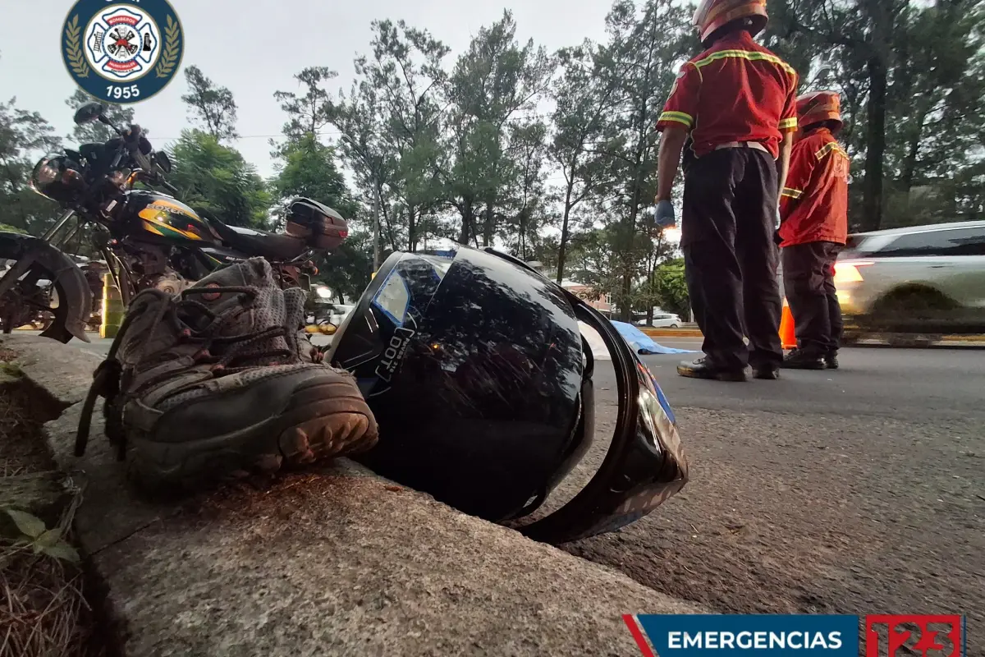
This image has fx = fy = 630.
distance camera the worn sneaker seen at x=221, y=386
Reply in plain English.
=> 42.1 centimeters, roughly.
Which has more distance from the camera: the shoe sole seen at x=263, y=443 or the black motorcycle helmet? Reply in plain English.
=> The more distant is the black motorcycle helmet.
